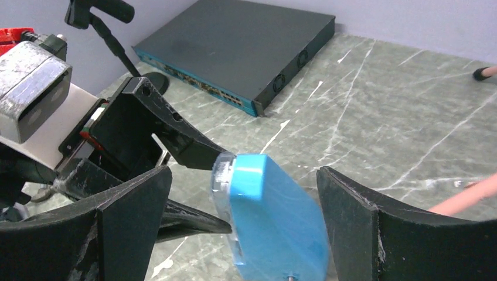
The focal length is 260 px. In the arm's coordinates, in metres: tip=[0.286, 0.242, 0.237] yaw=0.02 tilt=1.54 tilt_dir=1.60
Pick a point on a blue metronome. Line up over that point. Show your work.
Blue metronome: pixel (278, 237)
Going straight down, the gripper lands at: (258, 198)
Error right in the picture ≈ 0.005 m
Error up in the picture ≈ -0.012 m
Picture right, in the arm's axes = (cos(yaw), sin(yaw)) = (cos(0.02), sin(0.02)) = (1.000, 0.020)
Picture up, in the arm's axes = (-sin(yaw), cos(yaw)) = (-0.020, 1.000)
Move = error right × picture right + error up × picture up = 0.005 × (1.000, 0.020) + (-0.012) × (-0.020, 1.000) = (0.005, -0.012) m
Target = tip + move = (0.286, 0.242) + (0.005, -0.012) = (0.291, 0.230) m
Length of the move = √(0.005² + (-0.012)²) = 0.013 m
Already lined up (within 0.02 m)? 0.013 < 0.02, so yes
